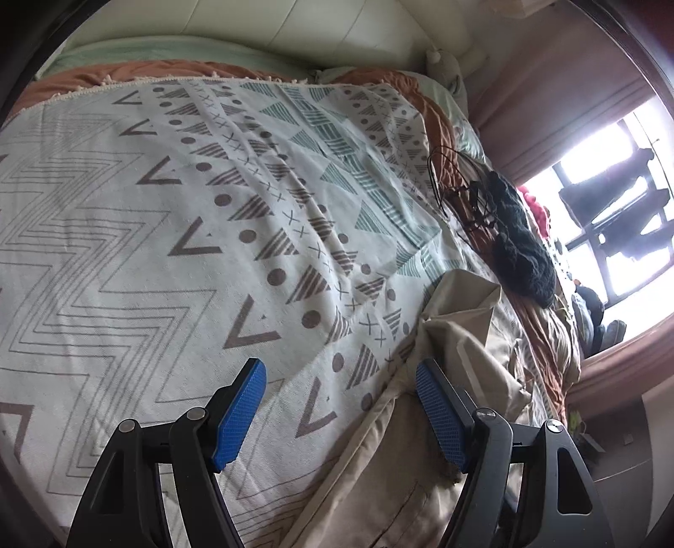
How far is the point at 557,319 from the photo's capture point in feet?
2.97

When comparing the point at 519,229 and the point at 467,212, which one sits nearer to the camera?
the point at 467,212

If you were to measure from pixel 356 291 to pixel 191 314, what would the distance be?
164mm

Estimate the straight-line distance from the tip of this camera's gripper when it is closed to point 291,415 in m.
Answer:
0.06

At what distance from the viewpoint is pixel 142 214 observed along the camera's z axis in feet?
0.50

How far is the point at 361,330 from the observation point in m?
0.24

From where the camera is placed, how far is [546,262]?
77.3 cm

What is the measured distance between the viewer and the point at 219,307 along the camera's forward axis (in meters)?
0.17

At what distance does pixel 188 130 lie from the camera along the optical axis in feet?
0.69

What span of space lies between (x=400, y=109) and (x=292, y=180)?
44.0 centimetres

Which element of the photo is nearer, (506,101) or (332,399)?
(332,399)

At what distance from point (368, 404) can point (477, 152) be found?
0.93 metres

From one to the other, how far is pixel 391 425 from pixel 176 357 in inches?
7.32

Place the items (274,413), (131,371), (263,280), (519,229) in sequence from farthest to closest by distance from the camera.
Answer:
(519,229) → (263,280) → (274,413) → (131,371)

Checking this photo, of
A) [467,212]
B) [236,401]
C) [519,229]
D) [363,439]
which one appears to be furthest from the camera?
[519,229]

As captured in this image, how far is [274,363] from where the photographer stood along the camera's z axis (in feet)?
0.57

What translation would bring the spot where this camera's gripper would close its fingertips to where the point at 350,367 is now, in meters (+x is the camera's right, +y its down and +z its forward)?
(0.010, 0.029, 0.084)

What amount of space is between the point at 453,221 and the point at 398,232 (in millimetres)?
312

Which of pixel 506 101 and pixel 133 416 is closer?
pixel 133 416

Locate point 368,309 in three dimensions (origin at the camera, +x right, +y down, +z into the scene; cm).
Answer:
(3.0, 1.6, 26.1)

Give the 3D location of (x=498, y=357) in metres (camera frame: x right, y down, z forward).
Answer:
(0.327, 0.131, 0.446)

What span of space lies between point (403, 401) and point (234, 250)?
0.21 metres

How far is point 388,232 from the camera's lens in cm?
36.6

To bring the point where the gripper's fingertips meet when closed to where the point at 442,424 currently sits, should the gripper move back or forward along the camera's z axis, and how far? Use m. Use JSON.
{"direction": "back", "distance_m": 0.050}

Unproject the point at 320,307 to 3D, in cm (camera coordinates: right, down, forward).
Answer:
(-1.5, 1.2, 21.7)

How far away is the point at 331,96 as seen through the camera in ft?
1.49

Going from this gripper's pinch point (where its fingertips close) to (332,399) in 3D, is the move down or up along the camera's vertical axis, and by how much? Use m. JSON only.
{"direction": "down", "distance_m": 0.047}
